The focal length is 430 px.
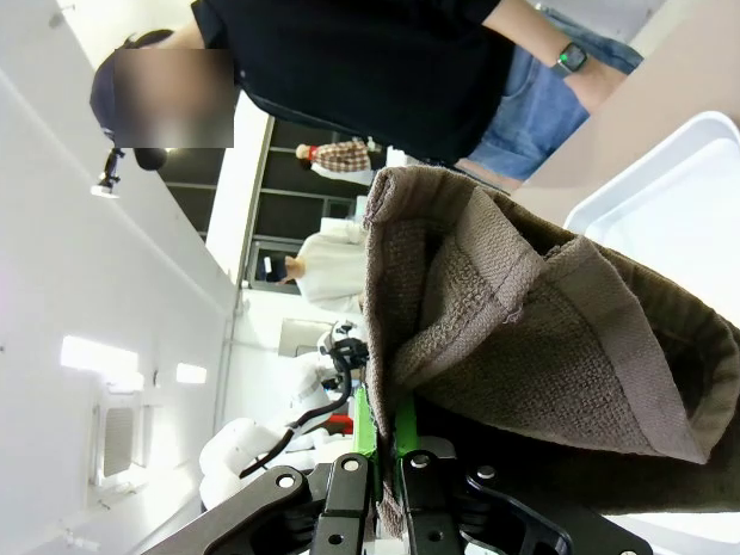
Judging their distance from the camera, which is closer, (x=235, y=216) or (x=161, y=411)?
(x=161, y=411)

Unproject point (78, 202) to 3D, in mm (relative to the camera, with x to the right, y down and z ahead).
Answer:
(-1641, -427, 2057)

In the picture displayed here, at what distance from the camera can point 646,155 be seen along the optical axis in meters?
0.349

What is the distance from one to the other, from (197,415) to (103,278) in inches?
88.90

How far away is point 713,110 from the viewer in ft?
0.901

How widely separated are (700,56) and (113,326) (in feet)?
10.087

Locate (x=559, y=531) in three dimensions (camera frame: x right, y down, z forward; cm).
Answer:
(3.8, 5.0, 7.1)

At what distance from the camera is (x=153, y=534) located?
111.06 inches

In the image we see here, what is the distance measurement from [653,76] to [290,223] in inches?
219.11

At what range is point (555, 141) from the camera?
0.699 m

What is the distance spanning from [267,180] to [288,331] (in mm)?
2040

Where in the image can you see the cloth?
[524, 334]

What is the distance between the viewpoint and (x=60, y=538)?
1628mm

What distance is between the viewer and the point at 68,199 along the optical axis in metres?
1.961

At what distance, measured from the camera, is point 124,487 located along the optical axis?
8.229 ft

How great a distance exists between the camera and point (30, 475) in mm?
1526

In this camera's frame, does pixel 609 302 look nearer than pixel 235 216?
Yes
